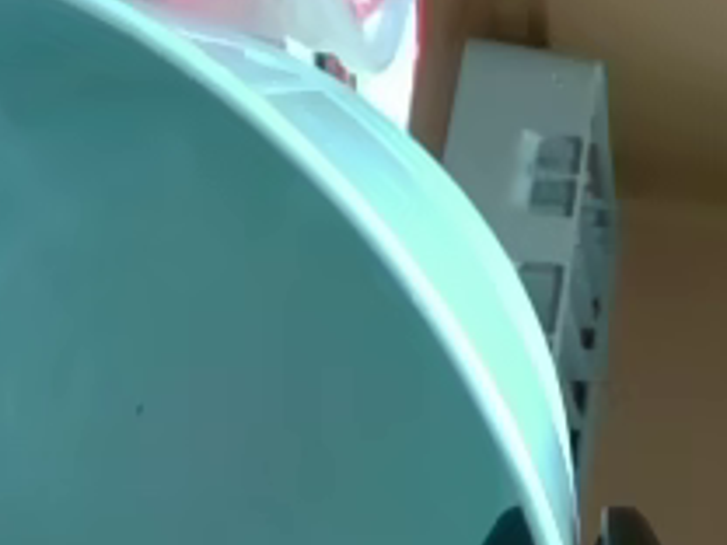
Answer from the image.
(1) Can you see whether point (627, 525) or point (679, 305) is farther from the camera?
Solution: Point (679, 305)
(2) What's the camera's distance to point (459, 43)? Give it in millimetres.
Solution: 799 millimetres
(3) Which of these two is further from the camera: point (214, 445), point (634, 494)?
Solution: Point (634, 494)
(4) Now determine: point (19, 459) or point (302, 19), which is farther from the camera?
Solution: Point (302, 19)
